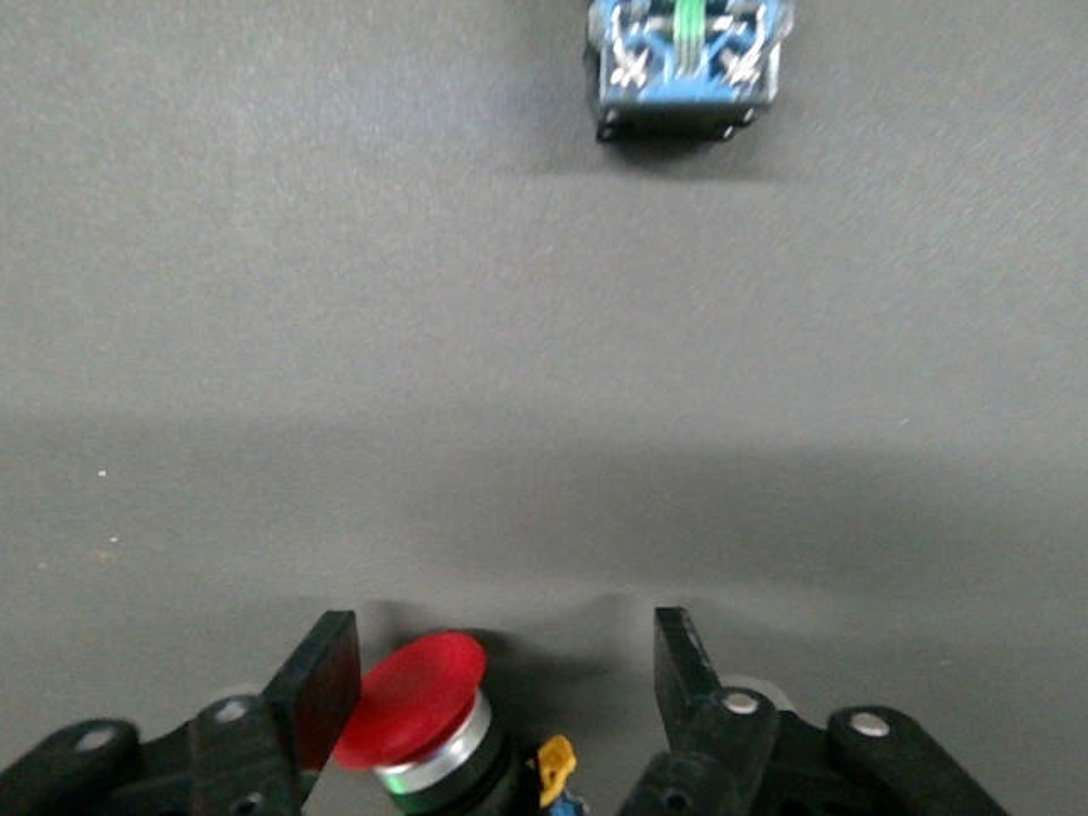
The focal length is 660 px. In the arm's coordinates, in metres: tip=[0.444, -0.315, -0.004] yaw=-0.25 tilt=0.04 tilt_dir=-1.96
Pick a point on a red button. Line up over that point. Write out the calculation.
Red button: pixel (412, 701)
Spot straight below the gripper: (509, 654)
Offset right in the picture ≈ -0.018 m
Offset up in the picture ≈ 0.004 m
Picture right, in the arm's axes = (cos(yaw), sin(yaw)) = (cos(-0.25), sin(-0.25)) = (0.969, -0.247)
Picture up, in the arm's axes = (-sin(yaw), cos(yaw)) = (0.247, 0.969)
Move = offset right × picture right + offset up × picture up = -0.018 × (0.969, -0.247) + 0.004 × (0.247, 0.969) = (-0.016, 0.008) m
Goal = tip + move = (0.444, -0.315) + (-0.016, 0.008) = (0.428, -0.307) m
Distance to move = √((-0.016)² + 0.008²) = 0.018 m
Lined up before moving (within 0.02 m)? 0.018 < 0.02, so yes
